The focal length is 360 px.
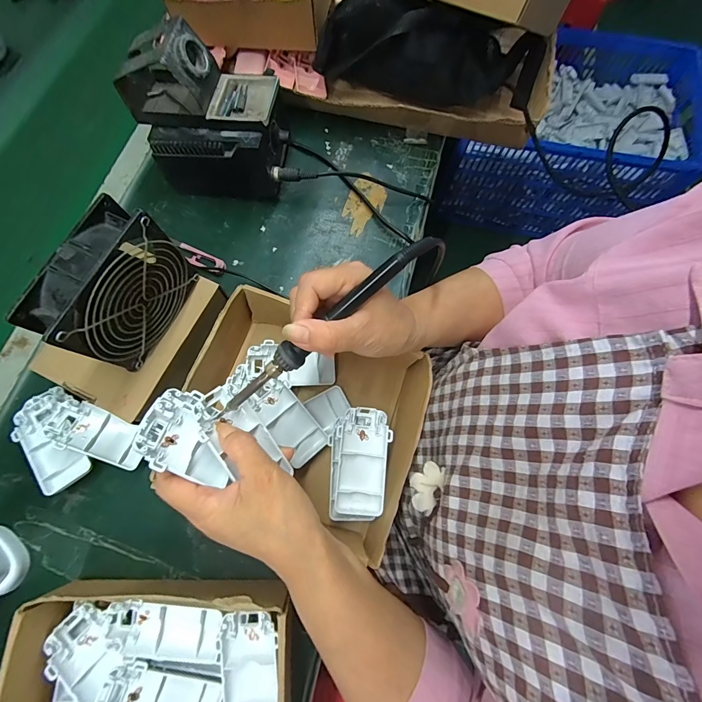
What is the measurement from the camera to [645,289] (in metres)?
0.224

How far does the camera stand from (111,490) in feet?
1.190

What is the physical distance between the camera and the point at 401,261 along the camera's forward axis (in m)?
0.256

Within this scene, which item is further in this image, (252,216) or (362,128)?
(362,128)

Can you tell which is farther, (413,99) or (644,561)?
(413,99)

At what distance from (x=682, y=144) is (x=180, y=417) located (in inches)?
54.55

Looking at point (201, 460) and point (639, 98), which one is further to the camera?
point (639, 98)

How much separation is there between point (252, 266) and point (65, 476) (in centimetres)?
29.5

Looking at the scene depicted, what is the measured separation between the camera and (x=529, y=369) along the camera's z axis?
266 millimetres

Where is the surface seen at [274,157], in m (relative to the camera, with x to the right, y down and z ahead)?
(-0.100, -0.248, 0.433)

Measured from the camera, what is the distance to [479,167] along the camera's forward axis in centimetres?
107.5

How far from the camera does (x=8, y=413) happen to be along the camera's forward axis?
0.374 m

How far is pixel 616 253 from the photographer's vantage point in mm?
241

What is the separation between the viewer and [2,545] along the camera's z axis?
332 millimetres

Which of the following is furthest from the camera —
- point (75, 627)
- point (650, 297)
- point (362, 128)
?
point (362, 128)

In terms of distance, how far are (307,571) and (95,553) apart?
0.248 m

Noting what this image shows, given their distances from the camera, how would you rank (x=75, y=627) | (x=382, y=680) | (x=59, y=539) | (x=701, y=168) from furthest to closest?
1. (x=701, y=168)
2. (x=59, y=539)
3. (x=75, y=627)
4. (x=382, y=680)

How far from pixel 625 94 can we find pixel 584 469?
141.7 centimetres

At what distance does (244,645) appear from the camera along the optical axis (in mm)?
313

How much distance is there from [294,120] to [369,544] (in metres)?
0.547

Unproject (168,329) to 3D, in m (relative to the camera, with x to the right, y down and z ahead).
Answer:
(-0.194, -0.024, 0.364)

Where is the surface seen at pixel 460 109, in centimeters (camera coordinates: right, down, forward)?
(15.8, -35.6, 50.9)
